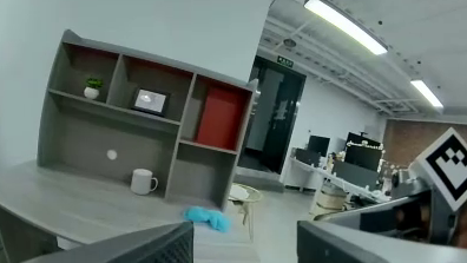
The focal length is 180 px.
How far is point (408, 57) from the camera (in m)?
2.180
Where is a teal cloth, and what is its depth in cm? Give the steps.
Location: (217, 221)
Endpoints: (186, 209), (230, 225)
Size in pixels = sqrt((230 - 186)^2 + (225 - 209)^2) = 47 px
Real size: about 17.4 cm
Depth = focal length * real size / size in pixels = 180 * 17.4 / 47 = 66.6 cm
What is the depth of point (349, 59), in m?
2.744
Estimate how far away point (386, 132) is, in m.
4.375
